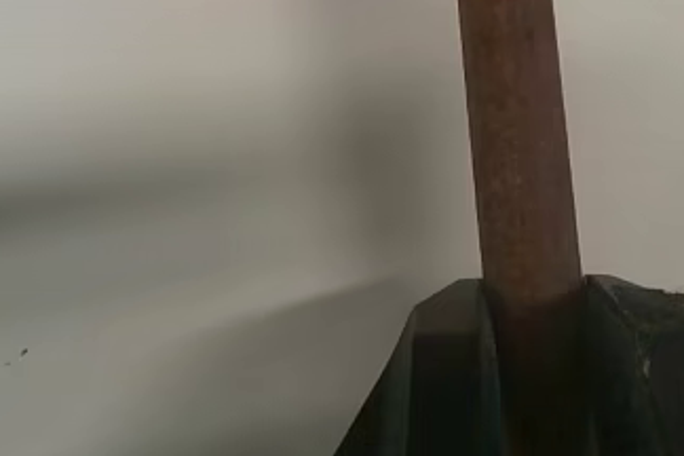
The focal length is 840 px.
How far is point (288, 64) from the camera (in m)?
0.14
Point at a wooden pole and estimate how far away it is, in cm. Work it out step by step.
Position in the image: (516, 104)
Edges: (483, 265), (580, 256)
Apparent size = sqrt((580 - 483)**2 + (265 - 256)**2) = 97 px
Actual size ~ 1.1 cm
Depth = focal length * actual size / apparent size = 840 * 1.1 / 97 = 9.5 cm
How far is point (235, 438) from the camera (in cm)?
11.5
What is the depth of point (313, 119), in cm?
13.6
